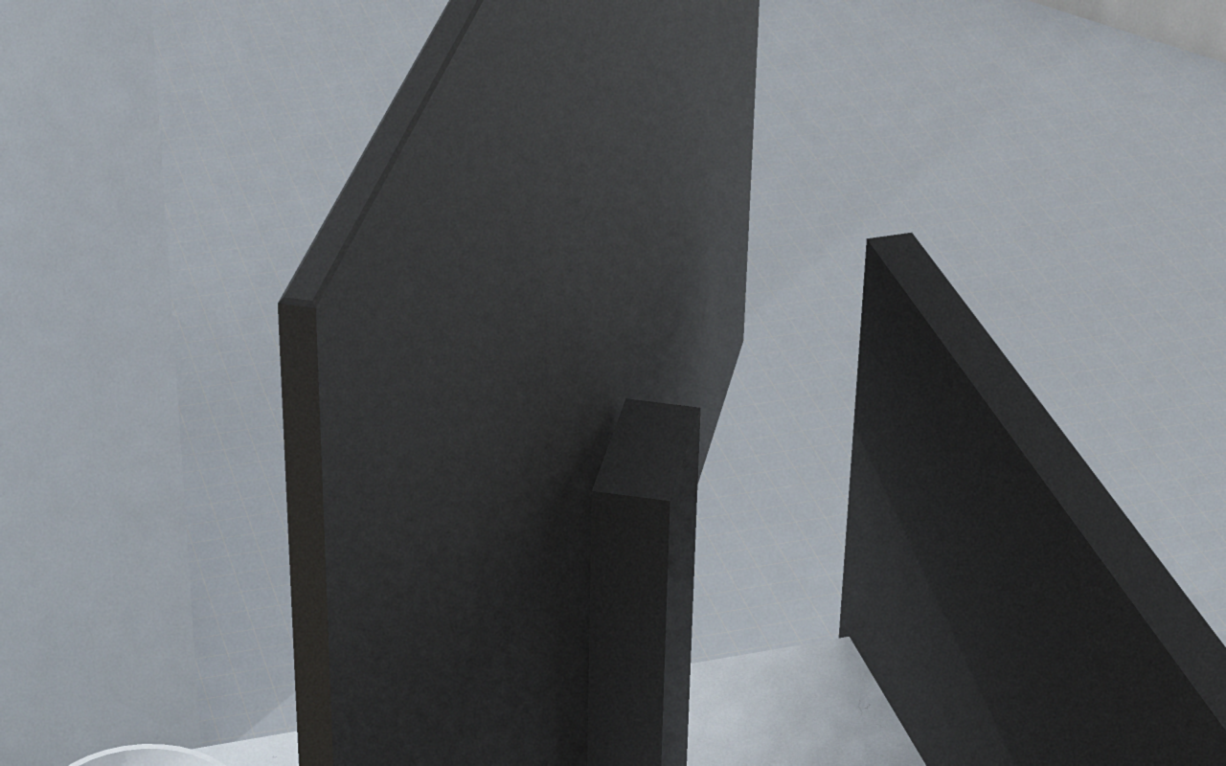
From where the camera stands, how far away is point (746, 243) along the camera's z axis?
1325mm

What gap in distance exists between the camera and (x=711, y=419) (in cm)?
128.0

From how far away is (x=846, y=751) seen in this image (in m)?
1.331

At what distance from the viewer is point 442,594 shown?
0.795m

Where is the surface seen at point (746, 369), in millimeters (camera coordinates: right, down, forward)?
(123, -13, 2921)

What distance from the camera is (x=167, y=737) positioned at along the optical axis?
7.870ft

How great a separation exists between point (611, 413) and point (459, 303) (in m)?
0.258

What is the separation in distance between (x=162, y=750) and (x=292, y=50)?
2.224m

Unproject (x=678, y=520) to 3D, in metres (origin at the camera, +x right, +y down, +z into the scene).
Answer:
(0.021, 0.044, 1.018)

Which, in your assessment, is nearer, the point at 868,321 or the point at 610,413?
the point at 610,413

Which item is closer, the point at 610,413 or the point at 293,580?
the point at 293,580

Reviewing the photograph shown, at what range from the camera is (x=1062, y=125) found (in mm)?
3336

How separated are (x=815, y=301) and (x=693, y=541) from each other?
1.974 meters

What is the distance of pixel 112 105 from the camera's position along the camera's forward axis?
2.108 m

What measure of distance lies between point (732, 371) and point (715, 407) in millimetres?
46

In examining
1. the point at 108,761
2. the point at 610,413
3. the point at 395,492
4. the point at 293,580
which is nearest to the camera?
the point at 293,580

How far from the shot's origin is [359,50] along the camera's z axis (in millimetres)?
3456

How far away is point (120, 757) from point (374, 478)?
0.620 m

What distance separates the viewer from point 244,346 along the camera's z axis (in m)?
2.939

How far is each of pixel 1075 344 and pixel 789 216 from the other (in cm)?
34.7

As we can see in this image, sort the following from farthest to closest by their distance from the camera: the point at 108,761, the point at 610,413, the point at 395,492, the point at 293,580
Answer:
the point at 108,761 → the point at 610,413 → the point at 395,492 → the point at 293,580

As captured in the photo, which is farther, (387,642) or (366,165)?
(387,642)

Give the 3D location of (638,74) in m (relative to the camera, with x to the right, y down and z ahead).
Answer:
(0.008, -0.097, 0.996)
